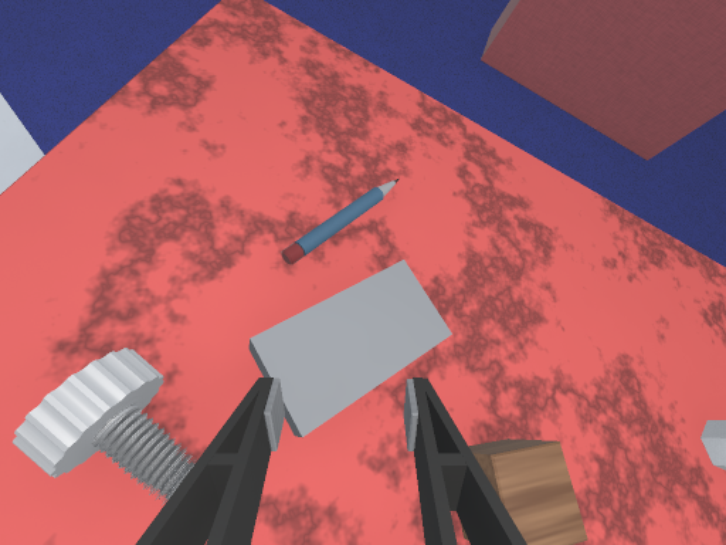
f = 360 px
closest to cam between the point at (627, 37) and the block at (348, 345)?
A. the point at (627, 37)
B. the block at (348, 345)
B
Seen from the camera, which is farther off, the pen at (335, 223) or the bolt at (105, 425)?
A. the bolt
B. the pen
B
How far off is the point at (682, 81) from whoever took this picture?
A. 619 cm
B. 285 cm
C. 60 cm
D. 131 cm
D
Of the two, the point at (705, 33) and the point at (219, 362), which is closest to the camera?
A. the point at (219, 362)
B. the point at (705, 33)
A
